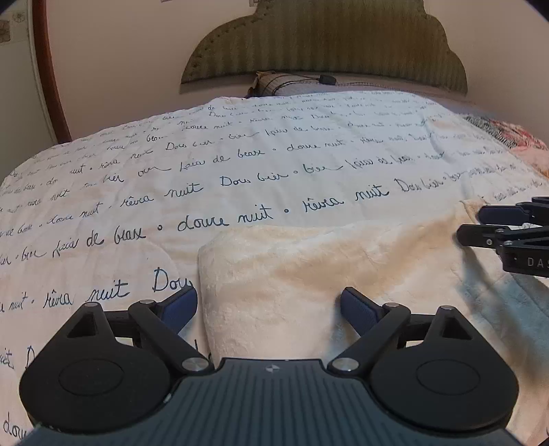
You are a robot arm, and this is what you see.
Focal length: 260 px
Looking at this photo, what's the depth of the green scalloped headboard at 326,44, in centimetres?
110 cm.
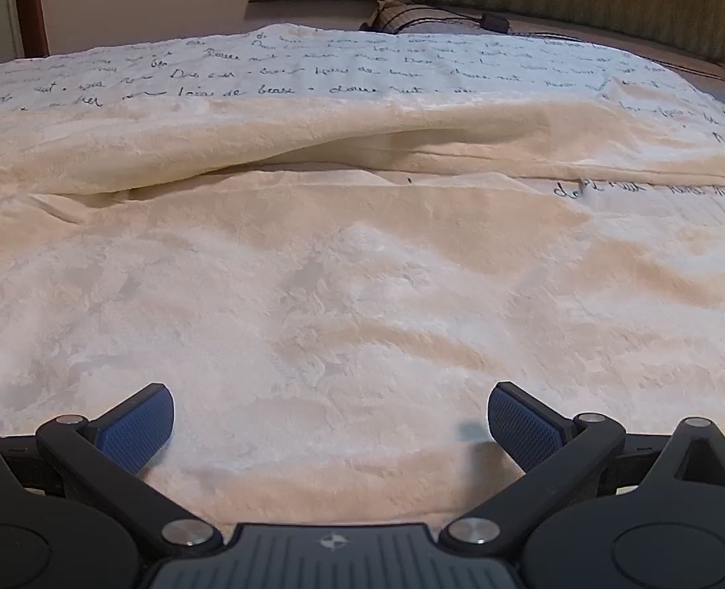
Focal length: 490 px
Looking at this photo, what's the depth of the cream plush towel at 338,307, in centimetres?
20 cm.
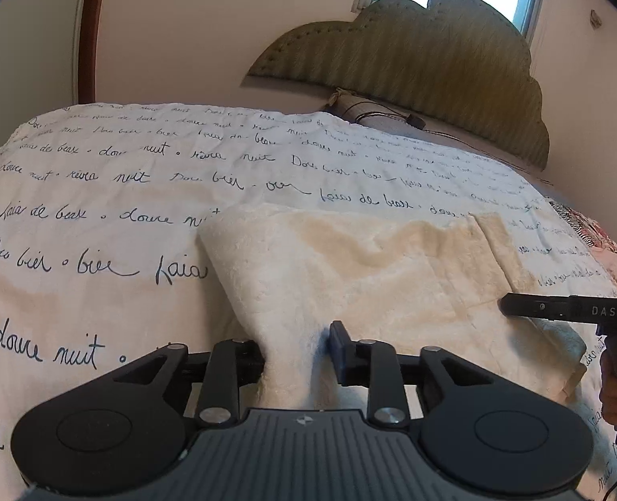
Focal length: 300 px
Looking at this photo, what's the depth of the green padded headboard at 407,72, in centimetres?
117 cm.
